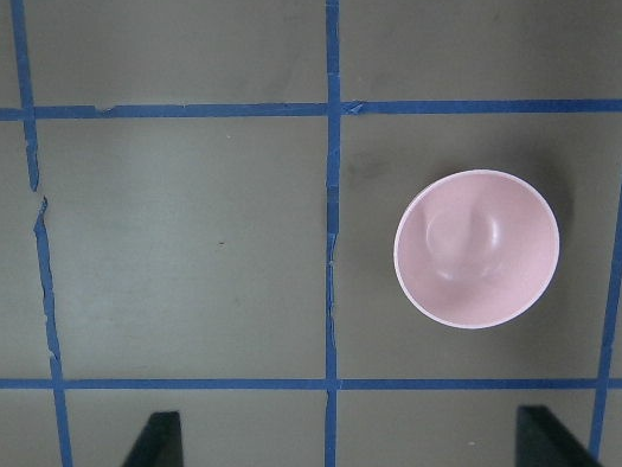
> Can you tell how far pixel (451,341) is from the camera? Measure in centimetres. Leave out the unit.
47.9
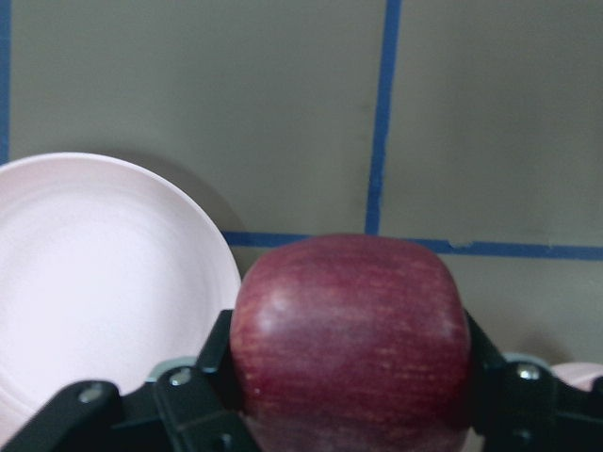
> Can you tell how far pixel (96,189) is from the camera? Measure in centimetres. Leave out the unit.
27.3
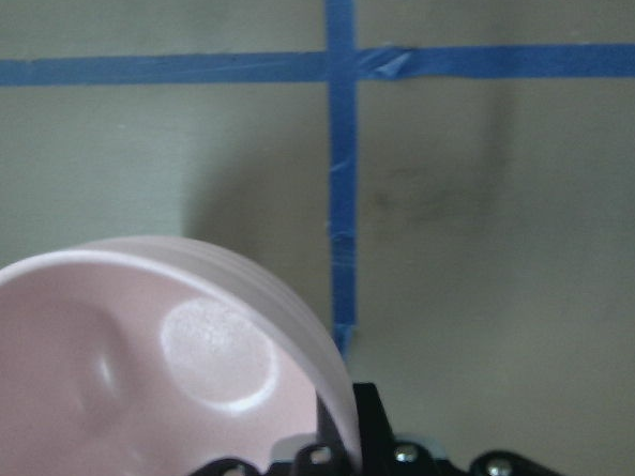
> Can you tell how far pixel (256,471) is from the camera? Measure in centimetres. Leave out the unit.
10.8
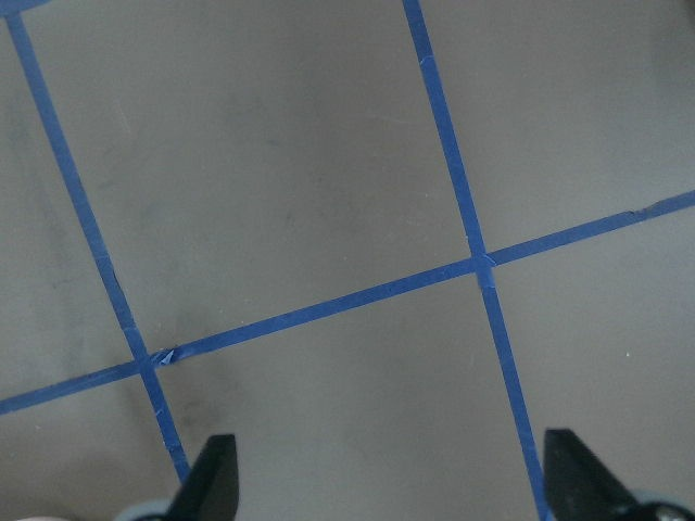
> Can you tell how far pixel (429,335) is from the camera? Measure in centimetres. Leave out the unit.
34.2
